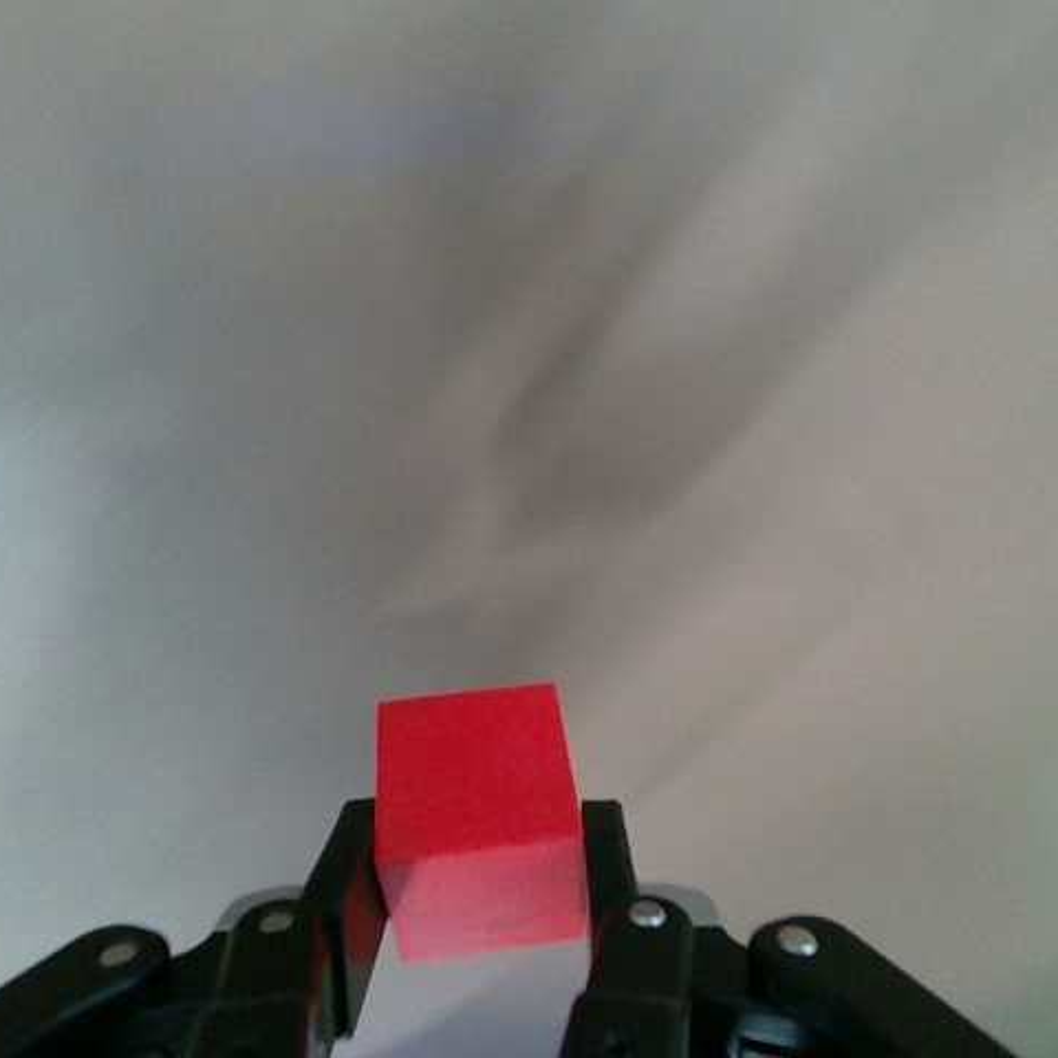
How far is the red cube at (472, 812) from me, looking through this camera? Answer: 147 millimetres
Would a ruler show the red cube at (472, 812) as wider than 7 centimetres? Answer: nope
